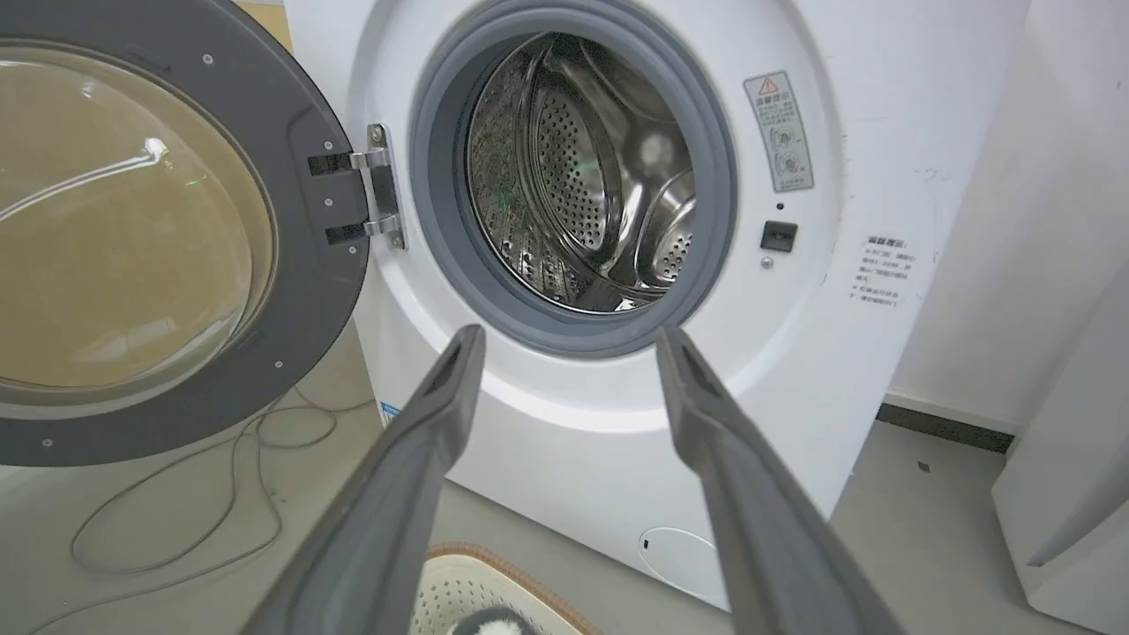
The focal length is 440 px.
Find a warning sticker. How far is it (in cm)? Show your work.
Pixel: (770, 86)
Edge pixels: (765, 75), (798, 188)
Apparent span = √((798 - 765)² + (188 - 75)²) = 118 px
Physical span ≈ 7.9 cm
Distance from the camera = focal length · physical span / apparent span = 440 · 7.9 / 118 = 29.5 cm
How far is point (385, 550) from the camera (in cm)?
6.2
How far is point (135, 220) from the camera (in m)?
0.320
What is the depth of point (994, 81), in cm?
22.1
